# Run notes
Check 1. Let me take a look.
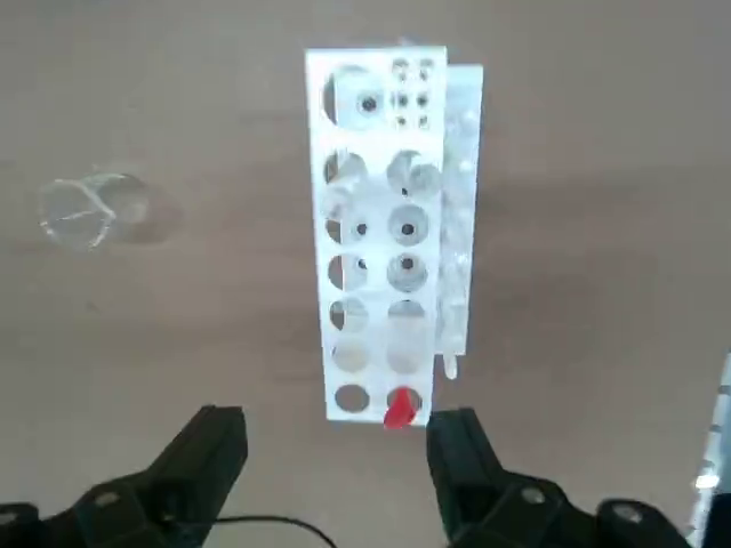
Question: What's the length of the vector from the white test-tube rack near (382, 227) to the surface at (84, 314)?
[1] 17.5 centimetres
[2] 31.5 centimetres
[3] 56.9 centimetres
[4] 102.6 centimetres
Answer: [2]

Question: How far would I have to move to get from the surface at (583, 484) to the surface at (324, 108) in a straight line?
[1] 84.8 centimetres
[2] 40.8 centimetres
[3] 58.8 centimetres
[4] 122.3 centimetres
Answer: [2]

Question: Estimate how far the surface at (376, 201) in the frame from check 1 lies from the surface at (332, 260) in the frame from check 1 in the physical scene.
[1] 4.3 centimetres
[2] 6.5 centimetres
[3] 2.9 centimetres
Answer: [1]

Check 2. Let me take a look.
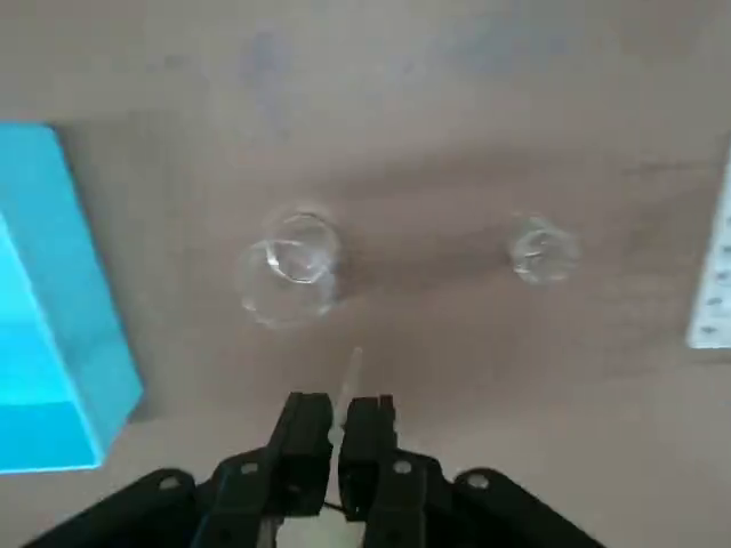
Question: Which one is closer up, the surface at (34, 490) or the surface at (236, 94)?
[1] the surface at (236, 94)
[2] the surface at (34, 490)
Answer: [1]

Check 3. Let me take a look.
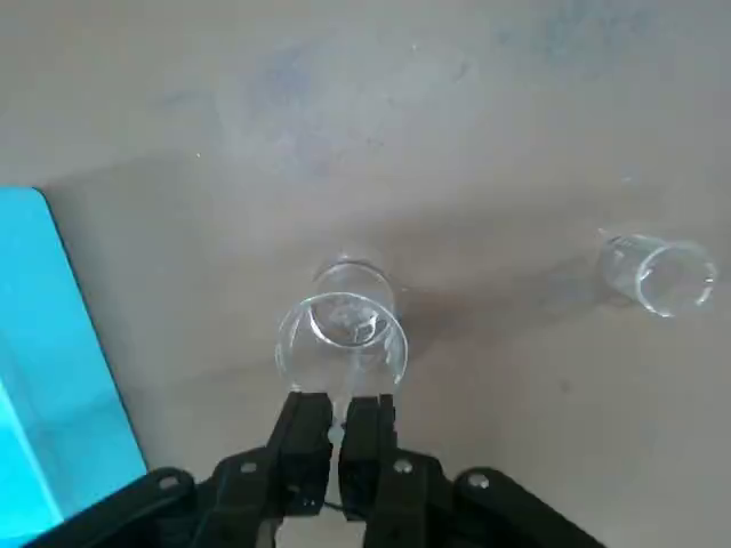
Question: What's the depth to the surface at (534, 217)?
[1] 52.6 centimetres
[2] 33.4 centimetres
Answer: [2]

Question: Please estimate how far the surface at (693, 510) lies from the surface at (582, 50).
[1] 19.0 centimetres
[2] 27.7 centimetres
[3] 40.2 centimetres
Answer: [3]

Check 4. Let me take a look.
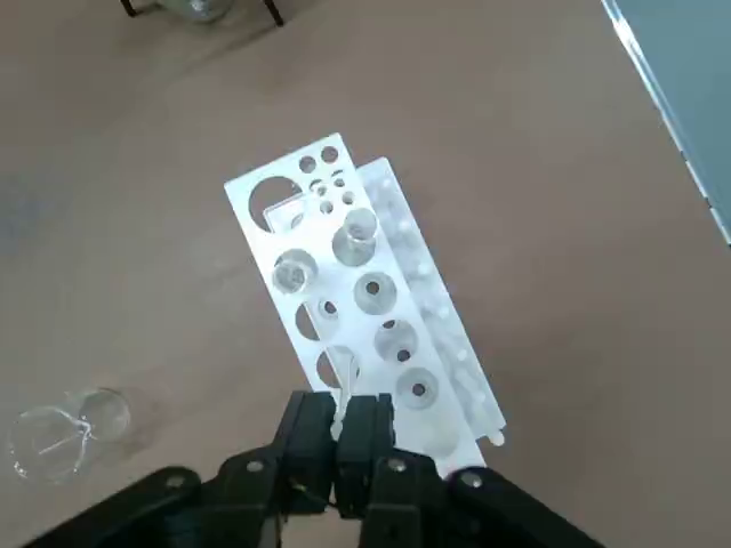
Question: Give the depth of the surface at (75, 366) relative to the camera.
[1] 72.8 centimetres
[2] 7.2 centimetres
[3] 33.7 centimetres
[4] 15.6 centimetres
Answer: [3]

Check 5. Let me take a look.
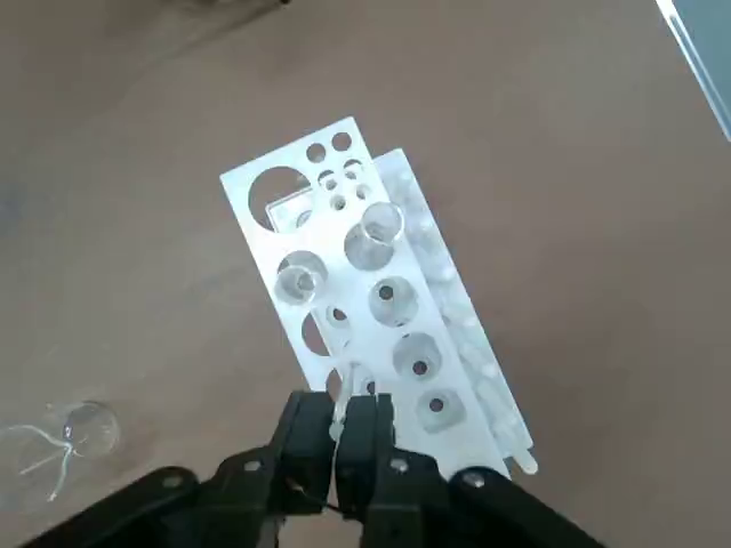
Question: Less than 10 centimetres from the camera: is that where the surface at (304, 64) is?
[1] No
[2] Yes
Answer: [1]

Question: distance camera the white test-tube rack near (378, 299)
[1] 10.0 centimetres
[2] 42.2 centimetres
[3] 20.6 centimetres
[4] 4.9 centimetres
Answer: [3]

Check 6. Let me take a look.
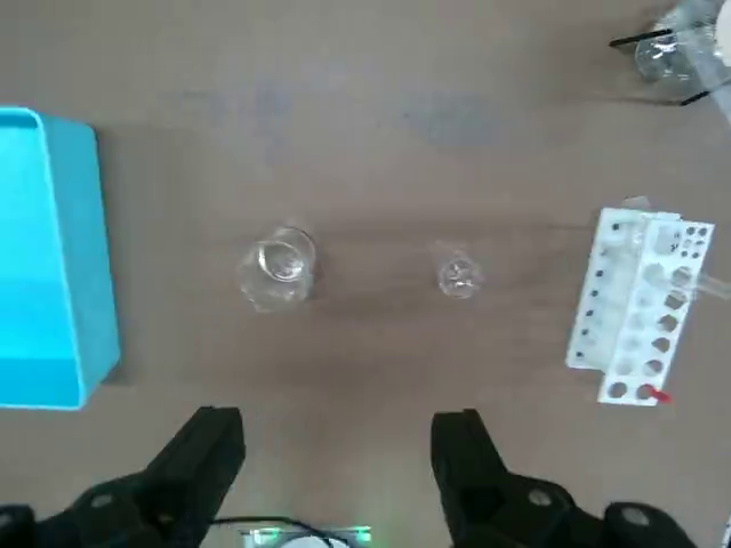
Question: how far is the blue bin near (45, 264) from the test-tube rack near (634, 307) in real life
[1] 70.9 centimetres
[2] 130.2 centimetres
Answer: [1]

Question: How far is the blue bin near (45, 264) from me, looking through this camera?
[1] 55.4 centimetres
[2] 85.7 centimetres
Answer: [1]

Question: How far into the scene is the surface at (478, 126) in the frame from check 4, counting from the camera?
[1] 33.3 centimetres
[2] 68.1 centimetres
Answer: [1]

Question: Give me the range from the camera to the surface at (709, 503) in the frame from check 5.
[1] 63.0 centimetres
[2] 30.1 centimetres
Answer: [2]

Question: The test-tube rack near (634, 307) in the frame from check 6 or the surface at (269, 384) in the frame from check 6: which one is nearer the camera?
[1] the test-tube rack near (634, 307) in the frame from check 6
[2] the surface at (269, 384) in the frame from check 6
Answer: [1]

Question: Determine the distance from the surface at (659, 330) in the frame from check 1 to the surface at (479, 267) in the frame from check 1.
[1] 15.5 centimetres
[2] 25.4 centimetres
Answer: [1]

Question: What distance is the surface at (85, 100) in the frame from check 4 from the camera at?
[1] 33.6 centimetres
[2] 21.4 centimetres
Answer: [1]

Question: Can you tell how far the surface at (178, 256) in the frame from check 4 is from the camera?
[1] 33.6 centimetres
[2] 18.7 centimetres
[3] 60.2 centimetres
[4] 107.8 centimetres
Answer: [1]

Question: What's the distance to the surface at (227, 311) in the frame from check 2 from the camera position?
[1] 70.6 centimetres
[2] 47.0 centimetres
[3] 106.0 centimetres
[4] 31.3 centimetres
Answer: [2]

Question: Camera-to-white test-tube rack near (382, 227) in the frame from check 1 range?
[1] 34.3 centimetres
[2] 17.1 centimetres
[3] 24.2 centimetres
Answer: [3]

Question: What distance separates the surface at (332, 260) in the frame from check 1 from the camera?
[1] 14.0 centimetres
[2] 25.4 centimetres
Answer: [2]

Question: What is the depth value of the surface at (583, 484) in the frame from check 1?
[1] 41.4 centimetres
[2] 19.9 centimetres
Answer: [1]

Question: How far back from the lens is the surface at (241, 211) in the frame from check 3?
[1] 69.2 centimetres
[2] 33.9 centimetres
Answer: [2]

